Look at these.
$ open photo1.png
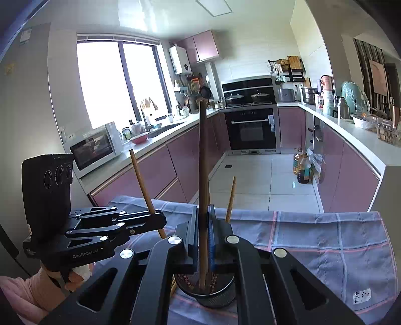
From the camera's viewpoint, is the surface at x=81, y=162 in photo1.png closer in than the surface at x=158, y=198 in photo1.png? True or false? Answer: True.
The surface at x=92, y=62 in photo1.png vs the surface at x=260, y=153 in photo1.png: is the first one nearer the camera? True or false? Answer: True.
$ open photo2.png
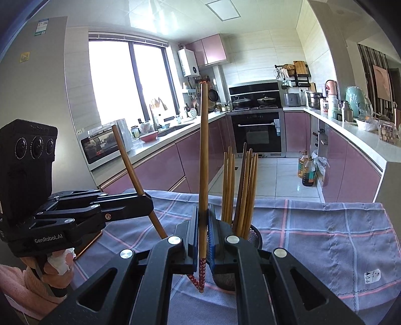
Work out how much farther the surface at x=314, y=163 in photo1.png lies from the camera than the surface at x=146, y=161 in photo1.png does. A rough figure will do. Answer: The surface at x=314, y=163 in photo1.png is farther by 21 cm.
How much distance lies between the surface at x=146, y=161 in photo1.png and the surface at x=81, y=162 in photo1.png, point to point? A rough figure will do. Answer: Looks like 47 cm.
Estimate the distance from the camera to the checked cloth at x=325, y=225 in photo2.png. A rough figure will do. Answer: It's 25 cm away.
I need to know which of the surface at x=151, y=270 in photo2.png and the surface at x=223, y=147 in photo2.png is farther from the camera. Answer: the surface at x=223, y=147 in photo2.png
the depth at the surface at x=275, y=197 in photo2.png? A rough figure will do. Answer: Estimated at 147 cm.
